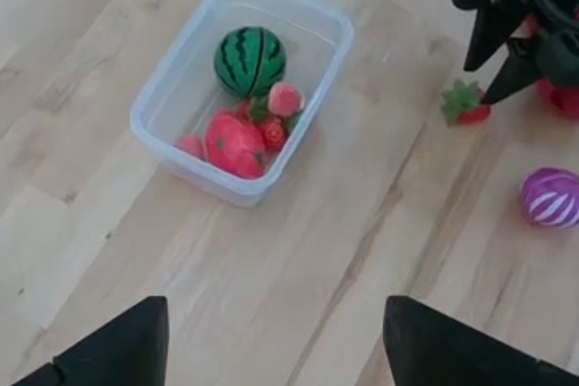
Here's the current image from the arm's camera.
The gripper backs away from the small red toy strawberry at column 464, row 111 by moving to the left.
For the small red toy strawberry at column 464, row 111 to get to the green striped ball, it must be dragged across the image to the left.
